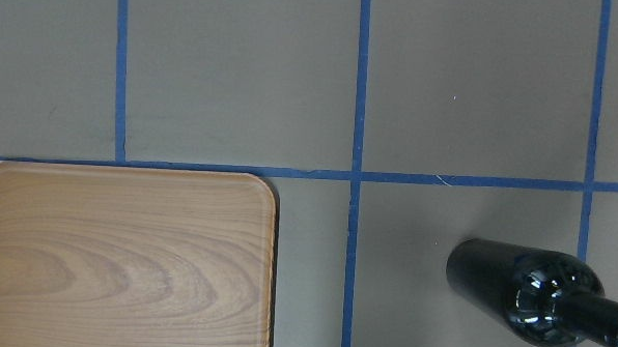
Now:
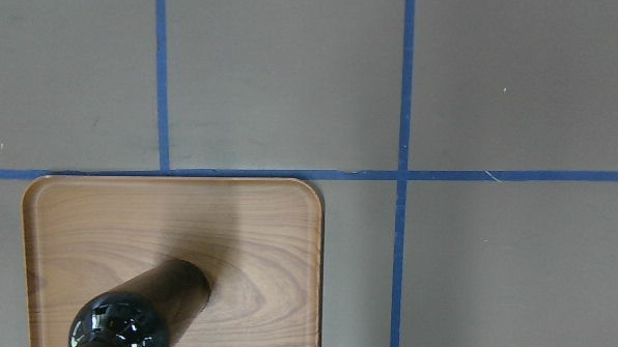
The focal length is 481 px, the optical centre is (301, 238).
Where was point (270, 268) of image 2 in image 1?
[223, 264]
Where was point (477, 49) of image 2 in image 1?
[430, 56]
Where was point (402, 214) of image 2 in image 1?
[356, 214]
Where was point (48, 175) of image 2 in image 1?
[0, 161]
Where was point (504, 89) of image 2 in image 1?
[455, 96]
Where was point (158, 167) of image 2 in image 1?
[113, 157]
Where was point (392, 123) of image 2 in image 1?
[347, 124]
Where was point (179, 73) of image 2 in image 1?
[139, 65]
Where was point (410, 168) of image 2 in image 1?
[363, 169]
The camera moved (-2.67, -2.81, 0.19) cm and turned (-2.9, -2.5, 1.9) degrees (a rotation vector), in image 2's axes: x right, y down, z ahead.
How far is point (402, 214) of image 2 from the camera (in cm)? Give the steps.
Same point in image 1: (356, 214)
Lens distortion: small
With the camera's turn undone = (356, 214) rotated by (2.9, 2.5, -1.9) degrees = (376, 187)
Shift in y = 187 - 214 = -27 px
Pixels from centre = 187 - 238 = -51 px
Depth = (focal length × move down - pixels from centre × move ahead) / shift = (481 × (-2.81) - (-51) × 0.19) / (-27) = (-1351.61 - (-9.69)) / (-27) = -1341.92 / (-27) = 49.7 cm
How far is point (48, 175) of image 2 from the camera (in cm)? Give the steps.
Same point in image 1: (0, 161)
Lens distortion: small
With the camera's turn undone = (0, 161) rotated by (2.9, 2.5, -1.9) degrees = (23, 148)
Shift in y = 148 - 175 = -27 px
Pixels from centre = 148 - 238 = -90 px
Depth = (focal length × move down - pixels from centre × move ahead) / shift = (481 × (-2.81) - (-90) × 0.19) / (-27) = (-1351.61 - (-17.1)) / (-27) = -1334.51 / (-27) = 49.4 cm
